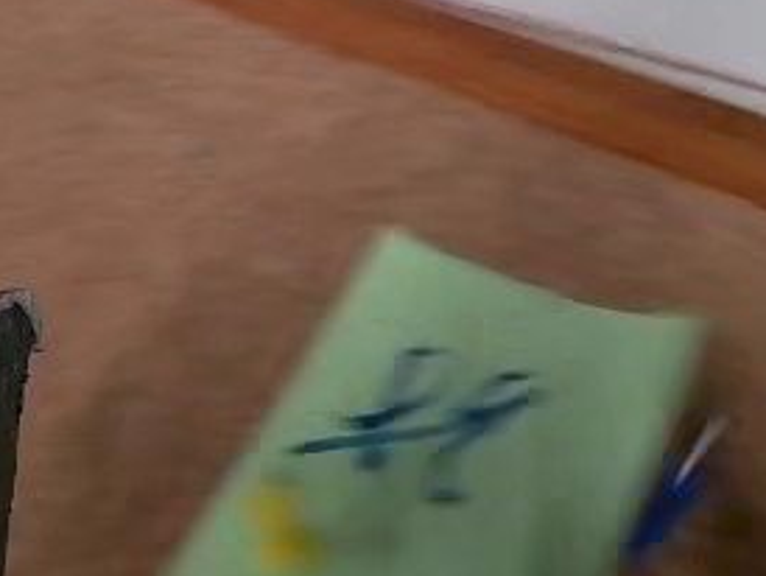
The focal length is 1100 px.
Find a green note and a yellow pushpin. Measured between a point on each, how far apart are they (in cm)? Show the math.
Green note: at (395, 574), depth ≈ 14.3 cm
Yellow pushpin: at (289, 546), depth ≈ 14.7 cm
Offset in the image plane ≈ 1.4 cm
Depth offset = 14.7 − 14.3 = 0.4 cm
Total distance = √(offset in the image plane² + depth offset²) = √(1.4² + 0.4²) = 1.5 cm
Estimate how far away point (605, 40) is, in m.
0.223
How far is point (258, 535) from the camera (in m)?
0.149
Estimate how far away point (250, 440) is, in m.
0.159
